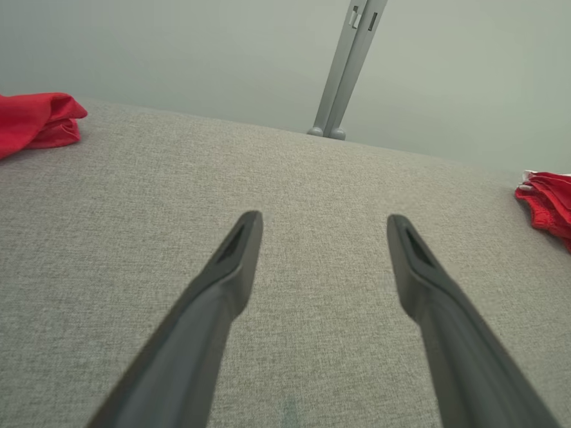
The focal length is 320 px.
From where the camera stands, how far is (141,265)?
0.646ft

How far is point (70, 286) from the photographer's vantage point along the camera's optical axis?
17.8cm

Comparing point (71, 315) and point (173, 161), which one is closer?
point (71, 315)

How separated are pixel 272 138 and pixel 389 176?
0.455ft

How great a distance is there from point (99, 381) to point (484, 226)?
350 millimetres

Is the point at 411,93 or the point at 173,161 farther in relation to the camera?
the point at 411,93

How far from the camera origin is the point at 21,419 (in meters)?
0.14

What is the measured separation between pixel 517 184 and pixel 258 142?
14.71 inches

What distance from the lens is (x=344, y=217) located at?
10.80 inches

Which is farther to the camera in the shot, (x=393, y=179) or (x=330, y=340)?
(x=393, y=179)

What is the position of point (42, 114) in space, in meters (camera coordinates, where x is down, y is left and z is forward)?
(-0.072, 0.175, 0.235)

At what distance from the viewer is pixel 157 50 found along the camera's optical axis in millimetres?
511

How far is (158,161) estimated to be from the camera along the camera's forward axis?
0.27 m

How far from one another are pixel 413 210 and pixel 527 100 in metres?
0.69

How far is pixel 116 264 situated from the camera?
0.19 metres

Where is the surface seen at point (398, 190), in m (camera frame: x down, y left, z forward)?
(-0.026, -0.122, 0.329)

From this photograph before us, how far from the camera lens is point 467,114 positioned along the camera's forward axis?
2.411 feet

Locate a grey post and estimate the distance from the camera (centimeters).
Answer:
(347, 56), 60.1 centimeters
